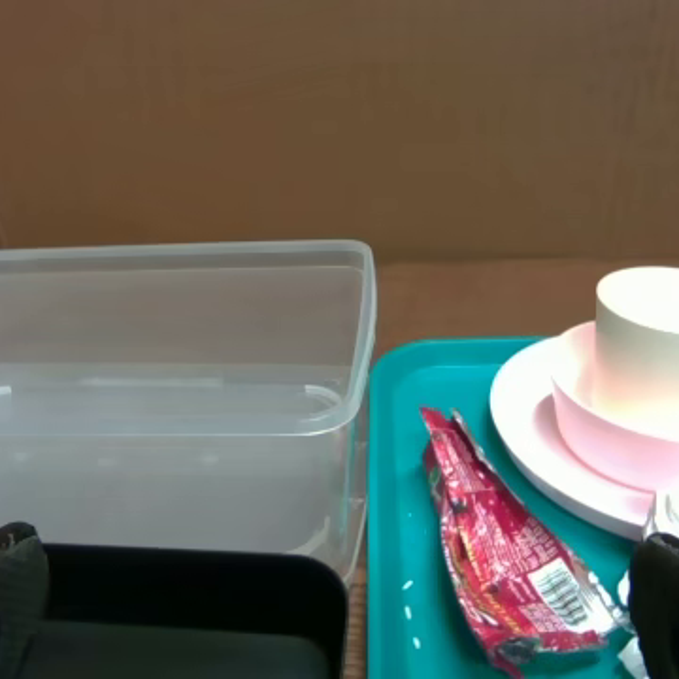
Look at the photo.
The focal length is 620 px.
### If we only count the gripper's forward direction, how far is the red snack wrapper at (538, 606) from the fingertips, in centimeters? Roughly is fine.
11 cm forward.

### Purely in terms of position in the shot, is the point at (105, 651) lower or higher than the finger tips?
In the shot, the point at (105, 651) appears lower than the finger tips.

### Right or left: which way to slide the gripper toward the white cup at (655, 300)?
That's right.

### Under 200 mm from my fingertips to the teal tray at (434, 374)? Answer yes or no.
no

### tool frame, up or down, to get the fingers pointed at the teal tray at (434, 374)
In the gripper's own frame, the vertical direction toward the teal tray at (434, 374) is down.

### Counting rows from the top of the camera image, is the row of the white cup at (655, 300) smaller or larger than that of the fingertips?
The row number is smaller for the white cup at (655, 300).

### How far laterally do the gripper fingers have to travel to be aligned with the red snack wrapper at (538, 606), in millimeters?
For the red snack wrapper at (538, 606): 82 mm to the right.

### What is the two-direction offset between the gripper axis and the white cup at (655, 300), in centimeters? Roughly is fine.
Aligning the claw with the white cup at (655, 300) in the gripper's own frame takes 16 cm to the right and 5 cm down.

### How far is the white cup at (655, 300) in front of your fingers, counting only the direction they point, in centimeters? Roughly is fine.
22 cm more.

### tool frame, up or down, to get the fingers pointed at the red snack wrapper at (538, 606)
In gripper coordinates, pointing straight at the red snack wrapper at (538, 606) requires the gripper to move down.

